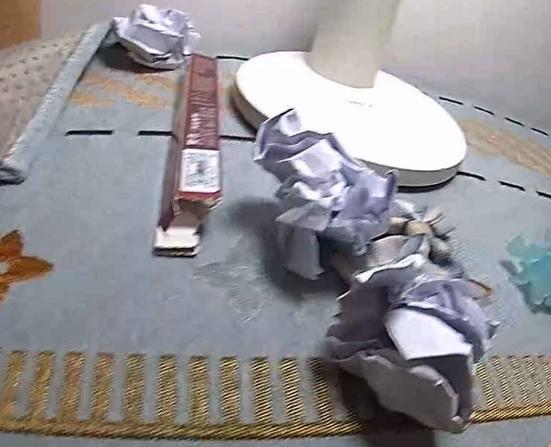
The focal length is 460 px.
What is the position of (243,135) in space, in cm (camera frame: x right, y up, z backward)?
(-1.7, 5.1, -25.7)

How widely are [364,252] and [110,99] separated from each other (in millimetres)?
186

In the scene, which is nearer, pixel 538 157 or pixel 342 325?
pixel 342 325

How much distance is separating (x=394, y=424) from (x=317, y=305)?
2.17 inches

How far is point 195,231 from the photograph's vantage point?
18.8 centimetres

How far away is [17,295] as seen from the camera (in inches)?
5.81

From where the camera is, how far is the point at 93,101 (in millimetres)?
262

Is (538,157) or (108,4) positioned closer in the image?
(108,4)

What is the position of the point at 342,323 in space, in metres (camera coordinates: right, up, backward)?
(0.022, -0.032, -0.143)

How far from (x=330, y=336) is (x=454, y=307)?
1.65 inches

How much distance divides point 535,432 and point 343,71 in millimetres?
249

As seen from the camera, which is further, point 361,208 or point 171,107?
point 171,107

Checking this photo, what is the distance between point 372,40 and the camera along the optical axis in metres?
0.288

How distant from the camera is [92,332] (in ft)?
0.471

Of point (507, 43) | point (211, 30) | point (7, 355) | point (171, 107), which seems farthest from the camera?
point (507, 43)

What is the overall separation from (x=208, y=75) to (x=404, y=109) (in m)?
0.133

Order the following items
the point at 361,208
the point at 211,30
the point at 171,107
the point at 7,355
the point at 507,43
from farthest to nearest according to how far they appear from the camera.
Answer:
the point at 507,43 → the point at 211,30 → the point at 171,107 → the point at 361,208 → the point at 7,355

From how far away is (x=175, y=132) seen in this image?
236 millimetres

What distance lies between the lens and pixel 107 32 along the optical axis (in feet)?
0.944

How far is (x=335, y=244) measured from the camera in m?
0.173

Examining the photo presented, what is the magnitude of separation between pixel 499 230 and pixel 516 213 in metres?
0.035

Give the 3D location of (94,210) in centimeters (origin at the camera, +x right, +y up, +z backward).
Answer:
(-7.9, 0.8, -18.8)

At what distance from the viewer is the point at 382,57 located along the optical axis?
0.304 metres
